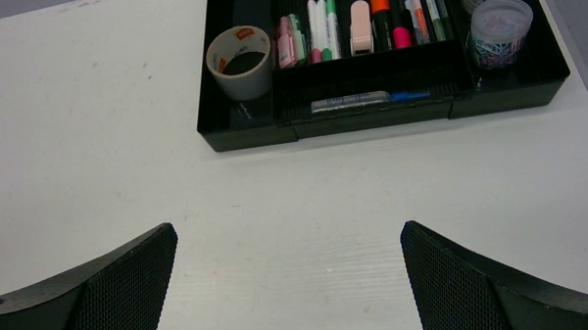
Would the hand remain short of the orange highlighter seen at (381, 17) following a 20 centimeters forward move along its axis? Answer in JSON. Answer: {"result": true}
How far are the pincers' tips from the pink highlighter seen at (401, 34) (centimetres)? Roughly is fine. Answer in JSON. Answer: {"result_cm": 38}
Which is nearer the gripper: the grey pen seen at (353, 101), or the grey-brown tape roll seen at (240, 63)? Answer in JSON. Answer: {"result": "grey pen"}
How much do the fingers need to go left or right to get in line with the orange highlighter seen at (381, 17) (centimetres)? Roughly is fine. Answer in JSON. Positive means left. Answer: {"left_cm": -11}
